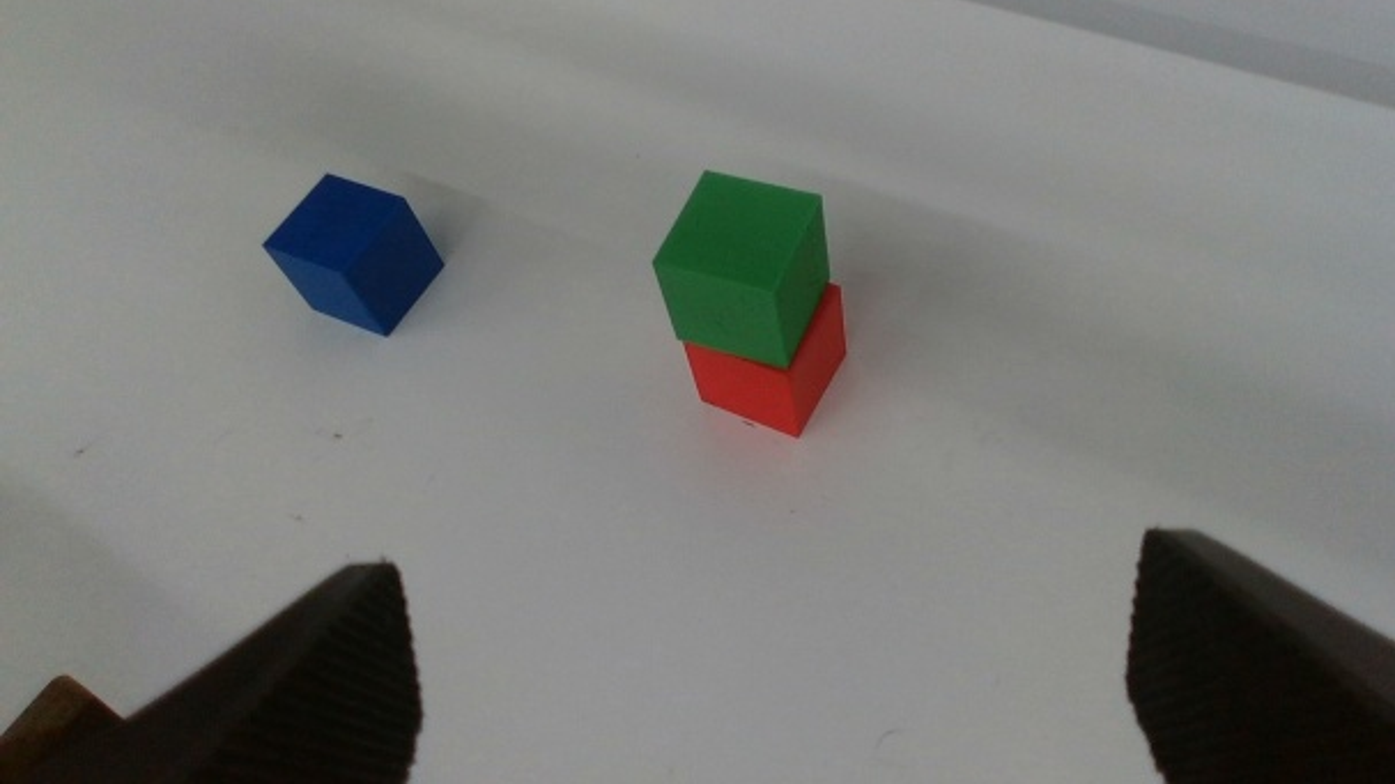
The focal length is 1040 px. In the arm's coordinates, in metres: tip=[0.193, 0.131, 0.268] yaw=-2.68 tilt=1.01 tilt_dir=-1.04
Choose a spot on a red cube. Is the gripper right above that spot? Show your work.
Red cube: pixel (768, 394)
Going straight down, the gripper lands: below the image
Offset right in the image: about -0.020 m
Offset up in the image: about 0.207 m
Image right, in the arm's axes = (cos(yaw), sin(yaw)) = (cos(-2.68), sin(-2.68)) = (-0.895, -0.445)
Image up, in the arm's axes = (-sin(yaw), cos(yaw)) = (0.445, -0.895)
Move = offset right * image right + offset up * image up = -0.020 * (-0.895, -0.445) + 0.207 * (0.445, -0.895) = (0.110, -0.176) m
Target = tip + move = (0.193, 0.131) + (0.110, -0.176) = (0.303, -0.045) m
Distance to move = sqrt(0.110^2 + (-0.176)^2) = 0.208 m
Lined up (within 0.02 m)? 0.208 >= 0.02, so no
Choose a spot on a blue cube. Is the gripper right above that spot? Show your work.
Blue cube: pixel (350, 247)
Going straight down, the gripper lands: below the image
Offset right in the image: about -0.204 m
Offset up in the image: about 0.284 m
Image right, in the arm's axes = (cos(yaw), sin(yaw)) = (cos(-2.68), sin(-2.68)) = (-0.895, -0.445)
Image up, in the arm's axes = (-sin(yaw), cos(yaw)) = (0.445, -0.895)
Move = offset right * image right + offset up * image up = -0.204 * (-0.895, -0.445) + 0.284 * (0.445, -0.895) = (0.309, -0.163) m
Target = tip + move = (0.193, 0.131) + (0.309, -0.163) = (0.502, -0.032) m
Distance to move = sqrt(0.309^2 + (-0.163)^2) = 0.349 m
Lined up (within 0.02 m)? 0.349 >= 0.02, so no
